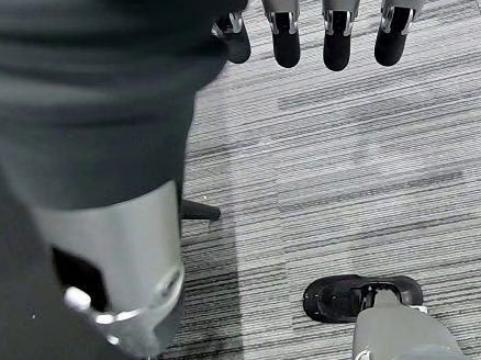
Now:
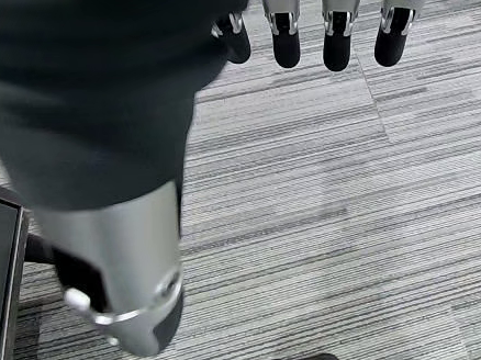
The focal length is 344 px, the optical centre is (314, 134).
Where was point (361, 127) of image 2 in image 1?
[479, 78]
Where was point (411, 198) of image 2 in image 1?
out of view
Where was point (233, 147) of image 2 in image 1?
[330, 101]
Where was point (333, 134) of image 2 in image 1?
[444, 86]
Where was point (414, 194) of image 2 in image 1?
out of view
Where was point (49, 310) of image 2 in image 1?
hidden
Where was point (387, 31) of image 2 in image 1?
on the gripper
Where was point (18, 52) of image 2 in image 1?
on the gripper
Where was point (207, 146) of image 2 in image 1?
[303, 100]
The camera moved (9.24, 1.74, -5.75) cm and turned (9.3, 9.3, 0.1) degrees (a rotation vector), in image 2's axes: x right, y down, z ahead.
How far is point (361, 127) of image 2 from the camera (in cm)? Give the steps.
In image 1: (479, 78)
Lens distortion: small
With the camera's turn undone = (479, 78) rotated by (-9.3, -9.3, -0.1) degrees = (413, 136)
Disparity in x = 413 - 361 = 52 px
Pixels from centre = 413 - 314 = 99 px
Depth = (focal length · move right - pixels from centre · move ahead) / disparity = (344 · 9.24 - 99 · (-5.75)) / 52 = (3178.56 - (-569.25)) / 52 = 3747.81 / 52 = 72.1 cm
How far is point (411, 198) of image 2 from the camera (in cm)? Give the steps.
In image 1: out of view, so can't triangulate
Depth ≈ 66.1 cm
